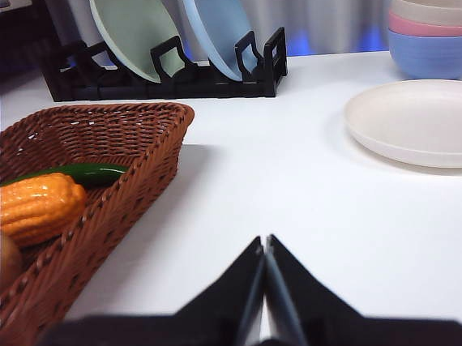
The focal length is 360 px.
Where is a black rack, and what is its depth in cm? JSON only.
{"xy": [85, 80], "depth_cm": 63.6}
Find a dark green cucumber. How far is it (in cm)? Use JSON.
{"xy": [91, 175], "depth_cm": 34.5}
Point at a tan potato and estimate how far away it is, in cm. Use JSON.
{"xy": [10, 253], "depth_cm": 24.0}
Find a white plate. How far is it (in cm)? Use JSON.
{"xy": [440, 123], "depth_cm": 42.3}
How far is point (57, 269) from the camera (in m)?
0.206
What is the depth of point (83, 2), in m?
0.758
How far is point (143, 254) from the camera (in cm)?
29.5
